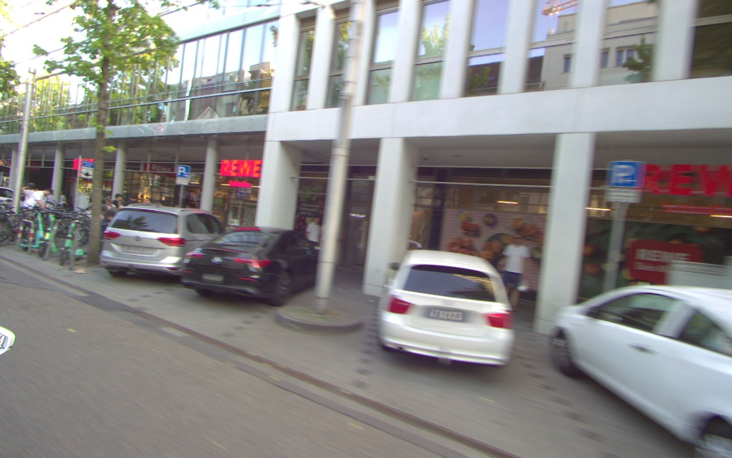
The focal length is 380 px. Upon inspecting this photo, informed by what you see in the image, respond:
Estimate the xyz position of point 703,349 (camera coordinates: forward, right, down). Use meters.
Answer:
(3.13, 2.80, 0.88)

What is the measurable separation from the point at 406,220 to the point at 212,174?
794cm

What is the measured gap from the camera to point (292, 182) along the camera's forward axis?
465 inches

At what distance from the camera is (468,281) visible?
613 centimetres

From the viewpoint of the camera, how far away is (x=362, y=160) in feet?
41.9

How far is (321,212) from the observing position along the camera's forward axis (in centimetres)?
1481

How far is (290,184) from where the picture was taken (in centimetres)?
1175

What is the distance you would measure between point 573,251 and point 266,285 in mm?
5724

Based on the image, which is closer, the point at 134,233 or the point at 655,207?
the point at 134,233

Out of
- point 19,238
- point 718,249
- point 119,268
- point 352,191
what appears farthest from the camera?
point 352,191

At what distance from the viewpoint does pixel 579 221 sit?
709 centimetres

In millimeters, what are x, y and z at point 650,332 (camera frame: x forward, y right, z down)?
(3738, 2811, 886)

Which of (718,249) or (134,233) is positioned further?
(718,249)

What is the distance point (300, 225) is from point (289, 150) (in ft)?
14.4

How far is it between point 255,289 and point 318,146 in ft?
18.9

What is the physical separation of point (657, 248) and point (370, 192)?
968 cm

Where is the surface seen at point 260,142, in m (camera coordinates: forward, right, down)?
(12.96, -3.68, -3.22)

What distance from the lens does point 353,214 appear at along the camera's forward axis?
14646 mm

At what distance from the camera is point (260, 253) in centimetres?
679

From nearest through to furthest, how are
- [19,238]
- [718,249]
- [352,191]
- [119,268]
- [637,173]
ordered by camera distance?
[637,173]
[119,268]
[718,249]
[19,238]
[352,191]

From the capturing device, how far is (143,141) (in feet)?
50.8

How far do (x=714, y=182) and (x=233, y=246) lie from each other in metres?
8.57

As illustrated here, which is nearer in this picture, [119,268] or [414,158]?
[119,268]
